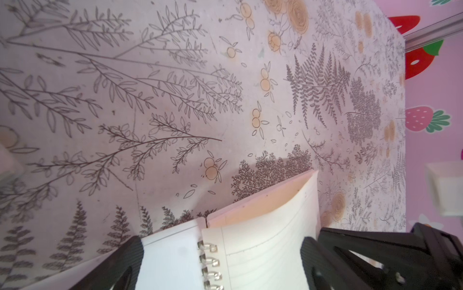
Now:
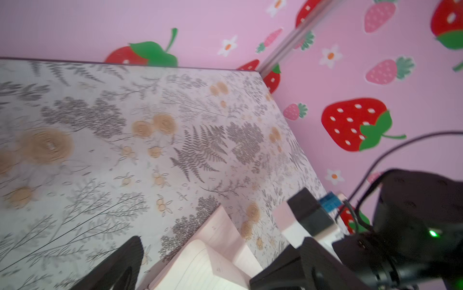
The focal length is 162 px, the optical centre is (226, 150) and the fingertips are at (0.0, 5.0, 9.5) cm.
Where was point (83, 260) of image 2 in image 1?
[146, 118]
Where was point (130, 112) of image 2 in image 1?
out of view
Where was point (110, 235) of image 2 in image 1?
[188, 109]
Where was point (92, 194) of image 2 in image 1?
[187, 35]
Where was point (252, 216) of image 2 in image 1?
[335, 211]
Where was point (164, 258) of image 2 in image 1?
[235, 189]
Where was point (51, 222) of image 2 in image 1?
[125, 30]
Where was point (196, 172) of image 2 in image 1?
[304, 109]
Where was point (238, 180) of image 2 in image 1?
[340, 155]
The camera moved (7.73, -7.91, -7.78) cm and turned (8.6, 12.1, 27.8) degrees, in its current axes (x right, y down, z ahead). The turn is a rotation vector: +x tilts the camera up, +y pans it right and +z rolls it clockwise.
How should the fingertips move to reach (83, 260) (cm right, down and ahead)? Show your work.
In image 1: (146, 118)
Lens distortion: small, but non-square pixels can throw off triangulation
Estimated depth ≈ 16.3 cm
Right of the camera ≈ -14.4 cm
Down from the camera ≈ 10.4 cm
Offset = (right, down, depth) − fingertips = (-14.4, 10.4, 16.3) − (0.0, 5.0, 9.5) = (-14.4, 5.4, 6.8) cm
If I closed now, would that point be between the fingertips? no
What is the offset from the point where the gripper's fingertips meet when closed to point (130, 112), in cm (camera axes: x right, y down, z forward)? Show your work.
In image 1: out of view, so can't triangulate
Estimated depth ≈ 25.0 cm
Right of the camera ≈ -14.7 cm
Down from the camera ≈ -5.5 cm
Offset = (right, down, depth) − fingertips = (-14.7, -5.5, 25.0) − (0.0, 5.0, 9.5) = (-14.7, -10.5, 15.5) cm
If I closed now, would that point be between the fingertips? no
